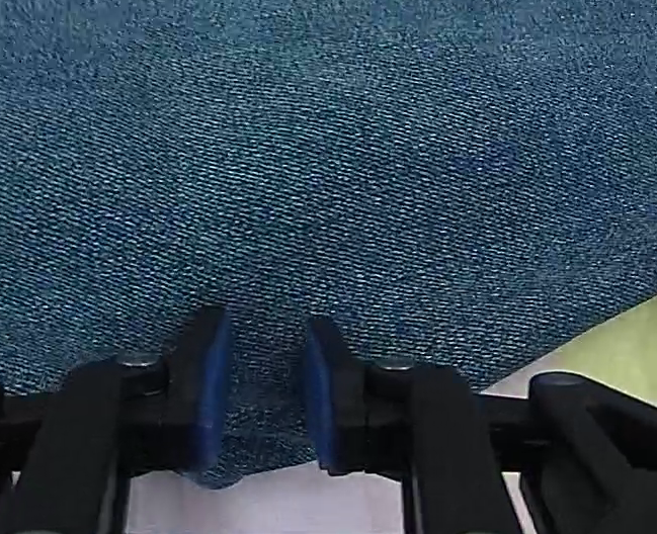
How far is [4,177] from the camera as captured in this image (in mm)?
139

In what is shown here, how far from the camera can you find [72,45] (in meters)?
0.148

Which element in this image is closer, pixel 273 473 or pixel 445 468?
pixel 445 468

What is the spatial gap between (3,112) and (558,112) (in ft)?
0.406

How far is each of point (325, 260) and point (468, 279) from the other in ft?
0.107

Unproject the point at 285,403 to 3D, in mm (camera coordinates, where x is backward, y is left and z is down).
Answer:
(-144, 8, 26)

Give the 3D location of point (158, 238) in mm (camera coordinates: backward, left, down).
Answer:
(-145, 33, -5)

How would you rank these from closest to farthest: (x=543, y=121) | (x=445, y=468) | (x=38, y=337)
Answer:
(x=445, y=468)
(x=38, y=337)
(x=543, y=121)

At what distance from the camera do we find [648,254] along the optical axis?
177 mm

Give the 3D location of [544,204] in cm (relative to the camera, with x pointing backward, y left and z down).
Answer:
(-16.8, -5.0, -1.3)

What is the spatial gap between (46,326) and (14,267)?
0.043ft

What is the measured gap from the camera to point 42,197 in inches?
5.54

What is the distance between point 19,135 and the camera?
0.463ft

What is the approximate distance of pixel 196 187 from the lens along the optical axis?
0.147 m

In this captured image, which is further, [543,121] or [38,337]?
[543,121]

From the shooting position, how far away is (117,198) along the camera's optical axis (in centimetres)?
14.4

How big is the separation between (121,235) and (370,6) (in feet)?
0.251

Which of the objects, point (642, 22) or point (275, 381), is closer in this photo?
point (275, 381)

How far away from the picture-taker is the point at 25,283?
13.9cm

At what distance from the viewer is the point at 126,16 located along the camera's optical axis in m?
0.152

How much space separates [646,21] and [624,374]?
93mm

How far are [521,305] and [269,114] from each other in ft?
0.228

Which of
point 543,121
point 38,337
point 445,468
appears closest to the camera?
point 445,468
